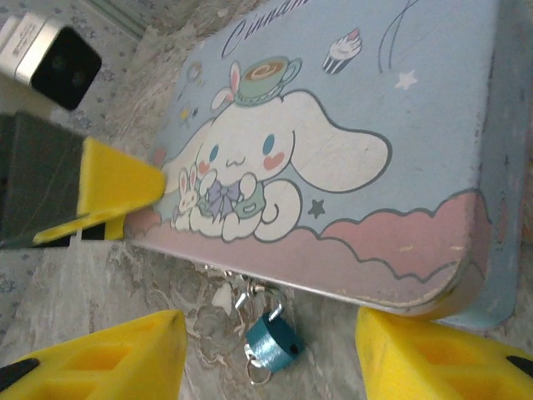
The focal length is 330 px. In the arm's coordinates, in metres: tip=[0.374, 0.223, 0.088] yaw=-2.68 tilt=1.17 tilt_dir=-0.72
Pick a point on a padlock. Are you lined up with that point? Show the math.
Padlock: pixel (268, 346)
Where the gripper would land, going straight down: (271, 323)
Gap right in the image ≈ -0.045 m
Gap up in the image ≈ 0.004 m
Image right, in the arm's axes = (cos(yaw), sin(yaw)) = (cos(-2.68), sin(-2.68)) = (-0.895, -0.445)
Image up, in the arm's axes = (-sin(yaw), cos(yaw)) = (0.445, -0.895)
Move = gap right · image right + gap up · image up = -0.045 · (-0.895, -0.445) + 0.004 · (0.445, -0.895) = (0.042, 0.016) m
Goal = tip + move = (0.374, 0.223) + (0.042, 0.016) = (0.416, 0.239) m
Length of the move = √(0.042² + 0.016²) = 0.045 m
Lined up (within 0.02 m)? 0.045 ≥ 0.02, so no
